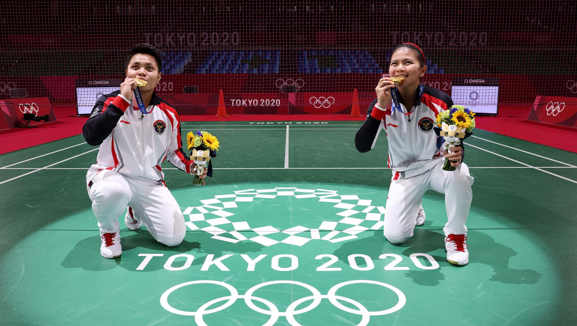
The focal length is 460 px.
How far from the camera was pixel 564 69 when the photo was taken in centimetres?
2862

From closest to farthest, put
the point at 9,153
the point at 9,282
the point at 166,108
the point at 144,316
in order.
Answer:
1. the point at 144,316
2. the point at 9,282
3. the point at 166,108
4. the point at 9,153

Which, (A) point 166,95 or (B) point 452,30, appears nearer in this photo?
(A) point 166,95

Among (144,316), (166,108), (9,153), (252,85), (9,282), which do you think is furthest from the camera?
(252,85)

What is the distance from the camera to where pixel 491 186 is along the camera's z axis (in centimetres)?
672

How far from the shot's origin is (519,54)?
94.5 feet

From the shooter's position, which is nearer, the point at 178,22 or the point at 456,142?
the point at 456,142

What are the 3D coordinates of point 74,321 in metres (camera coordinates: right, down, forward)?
(-1.35, 1.00, 2.91)

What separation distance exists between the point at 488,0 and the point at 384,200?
27.2 meters

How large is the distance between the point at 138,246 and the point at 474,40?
2909cm

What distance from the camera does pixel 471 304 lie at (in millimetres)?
3111

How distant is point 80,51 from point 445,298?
30.0m

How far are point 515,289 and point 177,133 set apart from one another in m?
3.17

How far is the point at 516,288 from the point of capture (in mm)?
3367

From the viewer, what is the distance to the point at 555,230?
472 cm

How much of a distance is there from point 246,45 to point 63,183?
75.8ft

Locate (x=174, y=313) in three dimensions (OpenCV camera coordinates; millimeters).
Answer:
(-745, 986, 3006)

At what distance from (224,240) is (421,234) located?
195 cm

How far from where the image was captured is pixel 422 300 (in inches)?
125

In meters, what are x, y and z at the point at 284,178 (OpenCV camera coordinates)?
(-0.06, 0.25, 7.22)

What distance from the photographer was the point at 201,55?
29.0 metres

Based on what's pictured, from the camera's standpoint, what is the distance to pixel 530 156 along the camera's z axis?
9086mm
